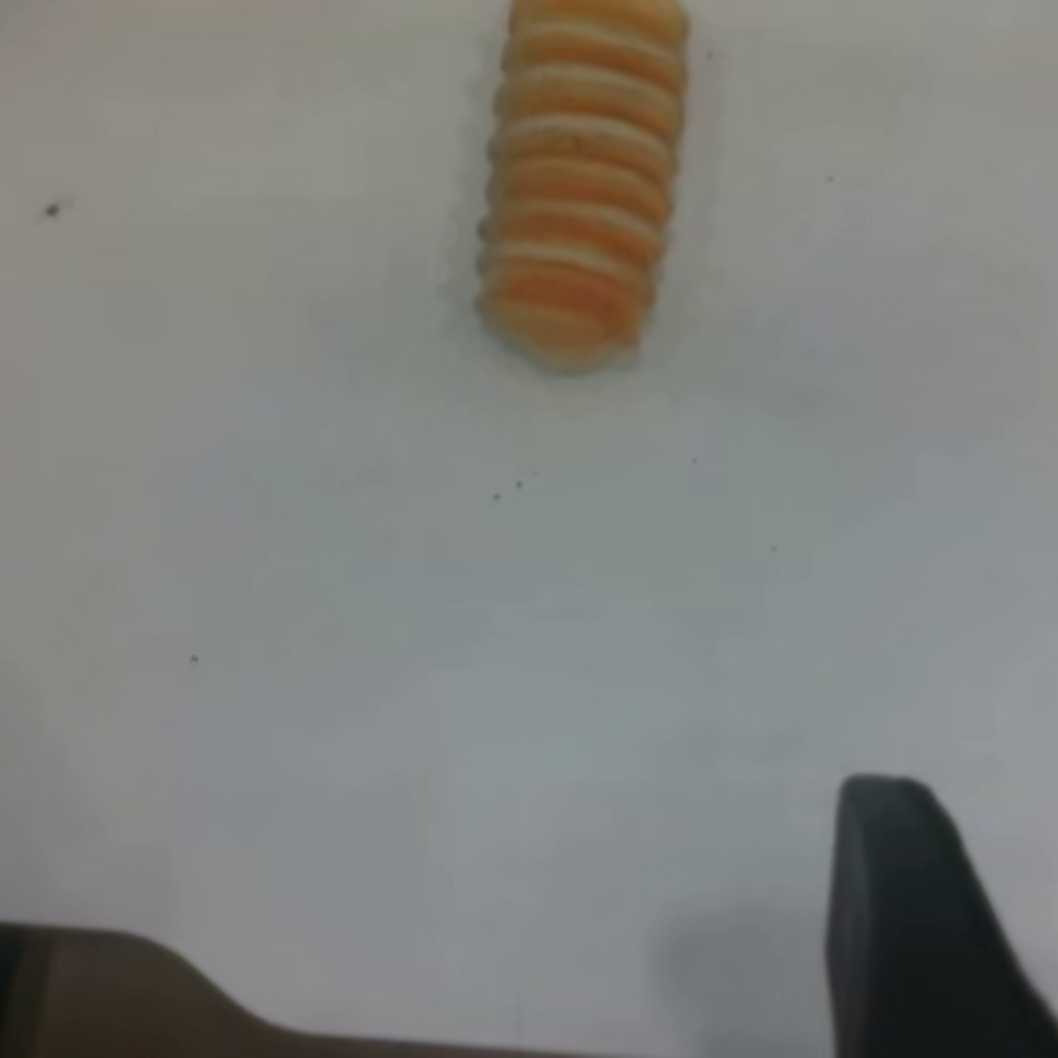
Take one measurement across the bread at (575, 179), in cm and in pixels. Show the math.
Real size ≈ 5.9 cm
Endpoints: (493, 169), (672, 191)
Size in pixels = √((672 − 493)² + (191 − 169)²) = 180 px
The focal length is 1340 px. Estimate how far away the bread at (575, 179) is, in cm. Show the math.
Distance = focal length × real size / size in pixels = 1340 × 5.9 / 180 = 43.9 cm
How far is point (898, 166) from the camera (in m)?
0.475
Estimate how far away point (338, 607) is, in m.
0.438
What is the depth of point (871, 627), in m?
0.433
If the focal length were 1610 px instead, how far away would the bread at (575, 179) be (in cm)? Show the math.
Distance = focal length × real size / size in pixels = 1610 × 5.9 / 180 = 52.8 cm
